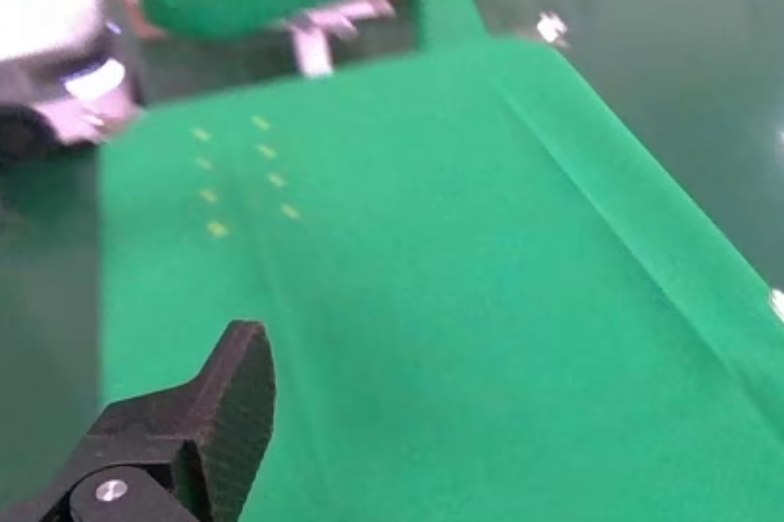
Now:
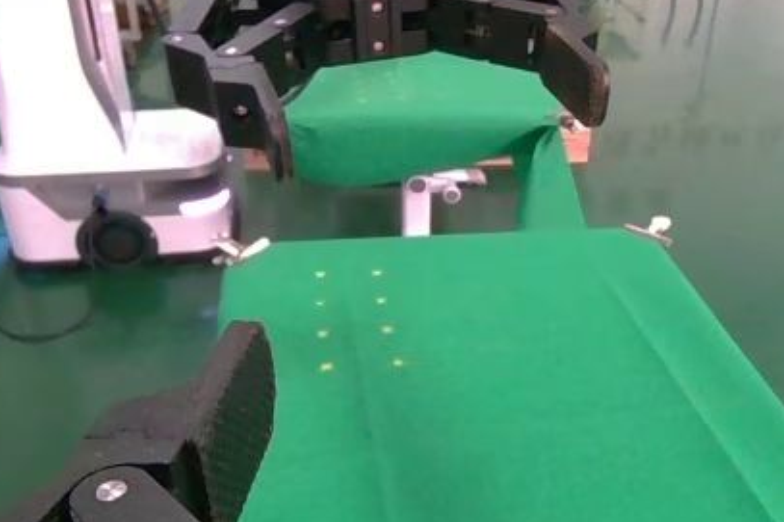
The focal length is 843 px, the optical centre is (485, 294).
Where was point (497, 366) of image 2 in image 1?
[397, 203]
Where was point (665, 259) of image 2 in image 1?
[565, 62]
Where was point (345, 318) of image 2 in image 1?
[231, 175]
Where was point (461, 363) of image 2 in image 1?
[359, 205]
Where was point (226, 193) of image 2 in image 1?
[119, 67]
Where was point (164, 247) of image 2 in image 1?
[64, 135]
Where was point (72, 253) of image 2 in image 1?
out of view
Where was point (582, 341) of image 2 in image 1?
[483, 163]
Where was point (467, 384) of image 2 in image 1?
[366, 226]
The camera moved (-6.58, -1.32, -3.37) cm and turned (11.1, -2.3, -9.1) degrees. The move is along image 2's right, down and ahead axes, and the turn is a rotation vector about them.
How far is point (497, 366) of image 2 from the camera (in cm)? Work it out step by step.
Match in image 1: (397, 203)
Lens distortion: small
With the camera's turn undone = (397, 203) rotated by (-11.1, 2.3, 9.1) degrees = (434, 356)
Parallax in x = 434 − 497 = -63 px
Pixels from centre = 434 − 485 = -51 px
Depth = (focal length × move right − pixels from centre × move ahead) ÷ parallax = (843 × (-6.58) − (-51) × (-3.37)) ÷ (-63) = (-5546.94 − 171.87) ÷ (-63) = -5718.81 ÷ (-63) = 90.8 cm
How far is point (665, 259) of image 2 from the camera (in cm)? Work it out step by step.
Match in image 1: (565, 62)
Lens distortion: small
With the camera's turn undone = (565, 62) rotated by (-11.1, 2.3, 9.1) degrees = (618, 247)
Parallax in x = 618 − 665 = -47 px
Pixels from centre = 618 − 485 = 133 px
Depth = (focal length × move right − pixels from centre × move ahead) ÷ parallax = (843 × (-6.58) − 133 × (-3.37)) ÷ (-47) = (-5546.94 − (-448.21)) ÷ (-47) = -5098.73 ÷ (-47) = 108.5 cm
